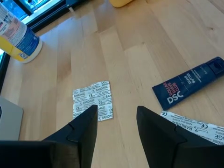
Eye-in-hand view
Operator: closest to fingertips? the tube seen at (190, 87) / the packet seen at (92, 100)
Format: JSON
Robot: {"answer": "tube"}
